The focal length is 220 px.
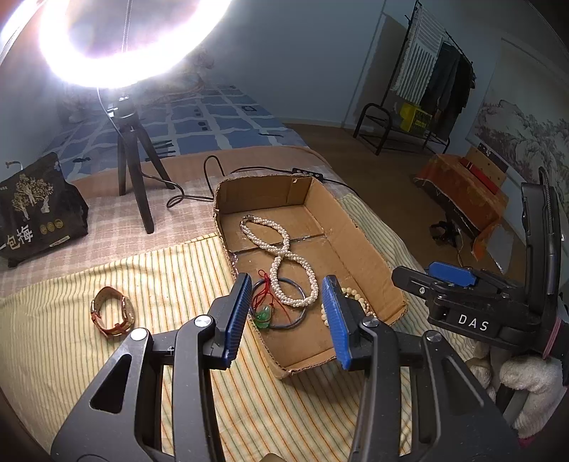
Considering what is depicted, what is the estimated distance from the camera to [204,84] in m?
0.834

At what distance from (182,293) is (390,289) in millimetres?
256

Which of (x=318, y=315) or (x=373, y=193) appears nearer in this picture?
(x=318, y=315)

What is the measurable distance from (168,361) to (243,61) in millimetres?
1679

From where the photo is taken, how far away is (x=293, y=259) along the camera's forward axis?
0.983ft

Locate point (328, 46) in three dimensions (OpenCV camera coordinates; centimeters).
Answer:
(35.6, -144.1, 132.5)

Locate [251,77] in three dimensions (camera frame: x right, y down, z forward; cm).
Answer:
(-24.3, -107.2, 133.2)

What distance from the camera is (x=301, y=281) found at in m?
0.282

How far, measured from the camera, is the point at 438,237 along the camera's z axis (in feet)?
3.258

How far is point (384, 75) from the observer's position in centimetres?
167.0

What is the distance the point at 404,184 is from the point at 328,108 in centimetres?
98.7

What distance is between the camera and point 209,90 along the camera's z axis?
1059 mm

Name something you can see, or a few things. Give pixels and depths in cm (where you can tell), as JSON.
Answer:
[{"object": "black bag", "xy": [36, 210]}, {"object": "brown watch", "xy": [113, 312], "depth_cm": 18.8}, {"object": "tripod", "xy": [137, 174], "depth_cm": 26.0}, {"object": "green pendant", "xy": [263, 317], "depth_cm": 23.1}, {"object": "white pearl necklace", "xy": [281, 259]}, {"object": "dark bangle", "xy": [298, 319]}]

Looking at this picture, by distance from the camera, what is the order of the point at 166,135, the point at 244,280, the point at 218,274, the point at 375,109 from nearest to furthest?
the point at 244,280 < the point at 218,274 < the point at 166,135 < the point at 375,109

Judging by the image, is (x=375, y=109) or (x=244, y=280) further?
(x=375, y=109)

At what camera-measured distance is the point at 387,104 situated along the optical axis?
6.225ft

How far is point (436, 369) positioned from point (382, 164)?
5.708 feet

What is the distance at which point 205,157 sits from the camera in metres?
0.461
